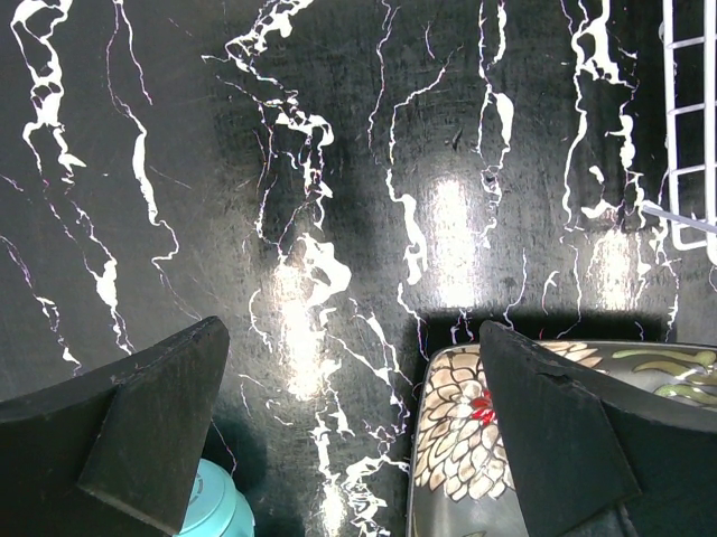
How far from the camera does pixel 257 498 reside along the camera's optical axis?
0.293 m

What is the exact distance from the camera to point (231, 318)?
10.17 inches

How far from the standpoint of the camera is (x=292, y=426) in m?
0.280

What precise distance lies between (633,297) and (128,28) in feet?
1.053

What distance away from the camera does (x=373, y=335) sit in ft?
0.872

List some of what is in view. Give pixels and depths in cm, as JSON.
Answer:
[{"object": "square plate", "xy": [471, 436], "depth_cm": 27.7}, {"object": "table", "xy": [336, 134], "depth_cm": 23.4}]

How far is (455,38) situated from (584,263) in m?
0.148

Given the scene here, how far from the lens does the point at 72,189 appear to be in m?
0.234

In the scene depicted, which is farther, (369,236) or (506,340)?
(369,236)

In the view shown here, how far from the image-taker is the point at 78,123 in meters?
0.226

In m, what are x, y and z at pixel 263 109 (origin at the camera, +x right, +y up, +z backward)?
(-0.051, 0.086, -0.229)

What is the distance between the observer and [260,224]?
24.5cm

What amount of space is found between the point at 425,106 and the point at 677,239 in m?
0.173

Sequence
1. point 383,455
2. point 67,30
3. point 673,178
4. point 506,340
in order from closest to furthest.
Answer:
1. point 506,340
2. point 67,30
3. point 673,178
4. point 383,455

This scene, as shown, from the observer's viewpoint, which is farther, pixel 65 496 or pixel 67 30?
pixel 67 30

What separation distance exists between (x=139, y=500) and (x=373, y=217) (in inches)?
7.24

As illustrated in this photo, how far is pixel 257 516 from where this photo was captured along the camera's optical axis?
11.69 inches

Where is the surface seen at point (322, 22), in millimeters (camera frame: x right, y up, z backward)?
(-19, 127, -220)
